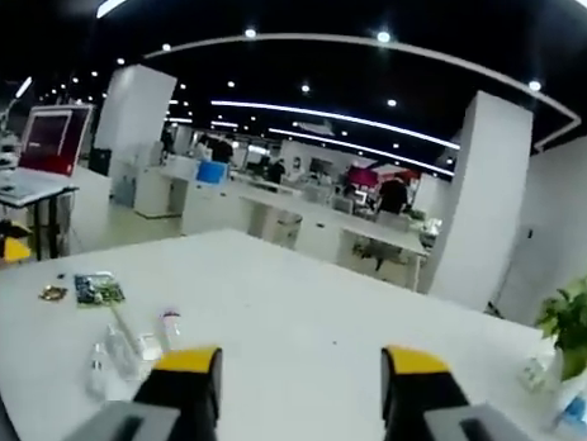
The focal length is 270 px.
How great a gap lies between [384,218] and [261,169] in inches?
111.96

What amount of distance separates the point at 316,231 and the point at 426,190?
342.8 cm

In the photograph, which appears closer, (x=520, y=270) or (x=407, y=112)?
(x=520, y=270)

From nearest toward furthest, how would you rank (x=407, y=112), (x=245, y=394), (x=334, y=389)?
(x=245, y=394)
(x=334, y=389)
(x=407, y=112)

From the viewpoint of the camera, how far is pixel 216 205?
301.7 cm

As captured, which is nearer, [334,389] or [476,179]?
[334,389]

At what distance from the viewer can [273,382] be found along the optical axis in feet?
1.27

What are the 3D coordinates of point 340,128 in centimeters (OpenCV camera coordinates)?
(94.8, -187.8, 513.9)

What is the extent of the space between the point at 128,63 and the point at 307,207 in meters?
4.46

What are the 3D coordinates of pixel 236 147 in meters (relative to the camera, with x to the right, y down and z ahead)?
(-1.236, -1.591, 5.550)

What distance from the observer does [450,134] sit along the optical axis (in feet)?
13.01

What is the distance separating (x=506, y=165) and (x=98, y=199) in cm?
374.3

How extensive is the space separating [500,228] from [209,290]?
259.7 cm

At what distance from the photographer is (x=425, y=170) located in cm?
489.9

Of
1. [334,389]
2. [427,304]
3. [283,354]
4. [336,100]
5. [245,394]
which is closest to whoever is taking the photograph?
[245,394]

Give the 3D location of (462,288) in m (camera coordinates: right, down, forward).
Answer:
(1.677, 0.659, 2.200)

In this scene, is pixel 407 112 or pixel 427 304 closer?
pixel 427 304

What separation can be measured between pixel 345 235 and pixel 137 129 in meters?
4.20

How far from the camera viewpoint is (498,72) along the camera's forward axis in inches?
63.06

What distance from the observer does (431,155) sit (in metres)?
4.81

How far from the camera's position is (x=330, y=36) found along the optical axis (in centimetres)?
228.0

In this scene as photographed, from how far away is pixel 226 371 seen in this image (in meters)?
0.39

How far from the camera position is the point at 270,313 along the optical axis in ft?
2.03
